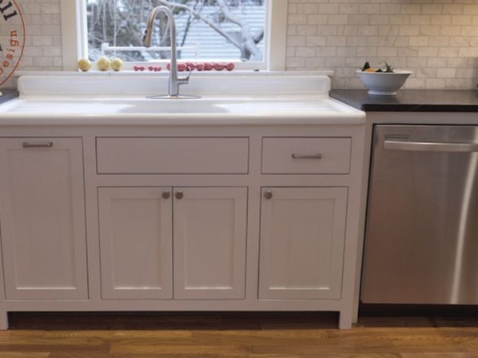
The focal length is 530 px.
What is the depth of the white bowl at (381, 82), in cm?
234.8
